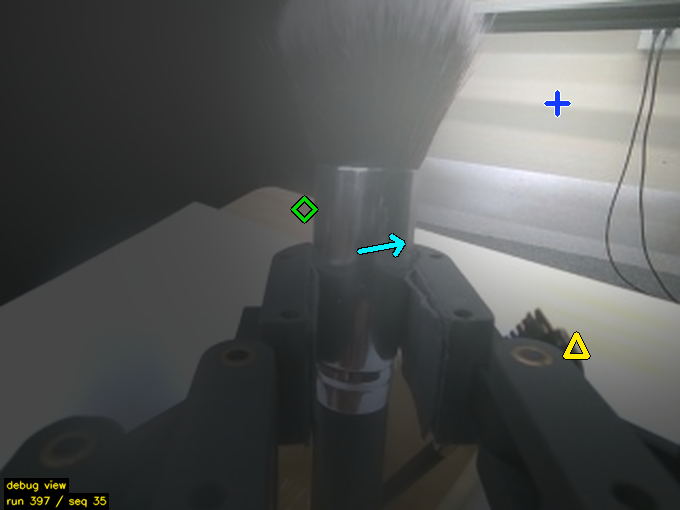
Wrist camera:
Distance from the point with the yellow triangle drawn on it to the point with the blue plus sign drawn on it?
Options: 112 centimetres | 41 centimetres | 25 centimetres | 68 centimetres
112 centimetres

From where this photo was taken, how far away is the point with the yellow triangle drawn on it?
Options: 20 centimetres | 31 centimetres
31 centimetres

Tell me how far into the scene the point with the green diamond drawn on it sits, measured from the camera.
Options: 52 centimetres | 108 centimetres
52 centimetres

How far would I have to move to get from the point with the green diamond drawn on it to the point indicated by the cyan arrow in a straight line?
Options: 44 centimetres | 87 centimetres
44 centimetres

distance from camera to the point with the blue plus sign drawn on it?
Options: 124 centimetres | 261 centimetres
124 centimetres

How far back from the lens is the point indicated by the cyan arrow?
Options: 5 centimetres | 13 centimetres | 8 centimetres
8 centimetres

